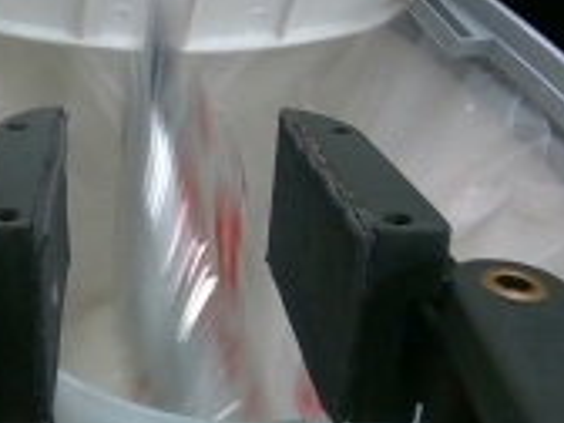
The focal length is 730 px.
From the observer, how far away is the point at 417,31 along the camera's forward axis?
0.795 feet

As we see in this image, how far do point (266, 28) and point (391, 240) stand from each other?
0.152m

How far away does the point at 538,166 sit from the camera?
0.726ft

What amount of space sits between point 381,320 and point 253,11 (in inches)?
5.83

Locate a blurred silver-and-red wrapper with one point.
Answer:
[193,266]

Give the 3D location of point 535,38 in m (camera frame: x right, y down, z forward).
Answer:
(0.069, -0.048, 0.220)

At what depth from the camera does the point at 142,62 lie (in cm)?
20.7

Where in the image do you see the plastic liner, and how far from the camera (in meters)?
(501,166), 0.231 meters

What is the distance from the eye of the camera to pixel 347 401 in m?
0.093

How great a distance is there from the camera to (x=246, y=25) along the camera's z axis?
218 millimetres

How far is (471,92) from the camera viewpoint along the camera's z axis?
0.770 ft

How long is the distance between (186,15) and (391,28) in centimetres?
7.5

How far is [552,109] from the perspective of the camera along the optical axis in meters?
0.217

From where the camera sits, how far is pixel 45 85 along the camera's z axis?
0.661ft

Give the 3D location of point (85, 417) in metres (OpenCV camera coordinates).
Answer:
(-0.025, 0.027, 0.092)

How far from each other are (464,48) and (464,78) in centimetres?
1.2
